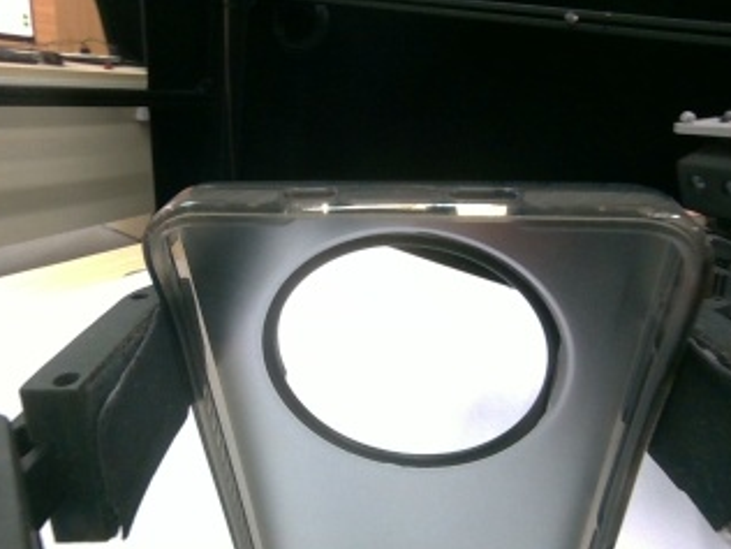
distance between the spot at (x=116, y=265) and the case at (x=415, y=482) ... 0.5 m
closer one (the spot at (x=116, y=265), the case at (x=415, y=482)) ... the case at (x=415, y=482)
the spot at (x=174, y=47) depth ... 1.3 m
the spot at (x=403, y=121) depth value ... 1.4 m
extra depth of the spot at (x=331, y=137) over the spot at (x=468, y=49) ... 0.3 m
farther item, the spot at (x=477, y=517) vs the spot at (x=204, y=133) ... the spot at (x=204, y=133)
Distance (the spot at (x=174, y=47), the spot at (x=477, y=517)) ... 1.4 m
